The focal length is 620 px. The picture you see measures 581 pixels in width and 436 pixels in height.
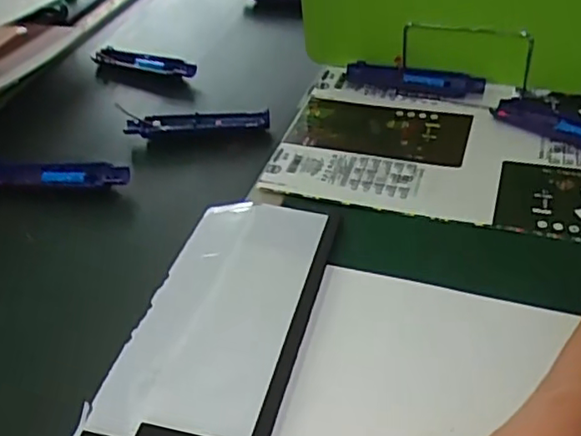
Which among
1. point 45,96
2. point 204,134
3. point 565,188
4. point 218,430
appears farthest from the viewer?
point 45,96

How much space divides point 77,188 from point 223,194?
171mm

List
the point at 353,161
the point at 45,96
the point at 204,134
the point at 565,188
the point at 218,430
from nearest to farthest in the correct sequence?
the point at 218,430 < the point at 565,188 < the point at 353,161 < the point at 204,134 < the point at 45,96

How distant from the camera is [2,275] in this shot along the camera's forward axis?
2.011 feet

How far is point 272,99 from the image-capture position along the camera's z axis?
49.62 inches

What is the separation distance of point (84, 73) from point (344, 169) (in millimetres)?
470

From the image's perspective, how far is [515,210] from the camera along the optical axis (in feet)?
2.00

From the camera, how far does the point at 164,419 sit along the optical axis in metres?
0.46

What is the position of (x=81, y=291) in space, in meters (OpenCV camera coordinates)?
(-0.220, 0.077, 0.655)

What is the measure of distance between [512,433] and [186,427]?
23.9 cm

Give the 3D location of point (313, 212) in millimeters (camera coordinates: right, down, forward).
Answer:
(23, -5, 628)

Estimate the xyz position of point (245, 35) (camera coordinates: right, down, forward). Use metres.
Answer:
(-0.083, -0.333, 1.136)

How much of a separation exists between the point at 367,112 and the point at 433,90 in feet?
0.28

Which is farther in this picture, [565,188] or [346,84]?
[346,84]

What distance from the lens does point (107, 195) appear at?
0.70m

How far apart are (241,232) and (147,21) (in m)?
0.74

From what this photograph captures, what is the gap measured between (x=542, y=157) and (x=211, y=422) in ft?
1.47

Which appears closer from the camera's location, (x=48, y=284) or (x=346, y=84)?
(x=48, y=284)

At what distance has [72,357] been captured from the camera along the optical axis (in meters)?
0.61

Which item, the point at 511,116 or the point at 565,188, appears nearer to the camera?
the point at 565,188

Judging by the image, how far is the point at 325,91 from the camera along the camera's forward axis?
2.687 ft

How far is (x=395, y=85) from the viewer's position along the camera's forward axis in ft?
2.61

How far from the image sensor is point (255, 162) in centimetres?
74.9
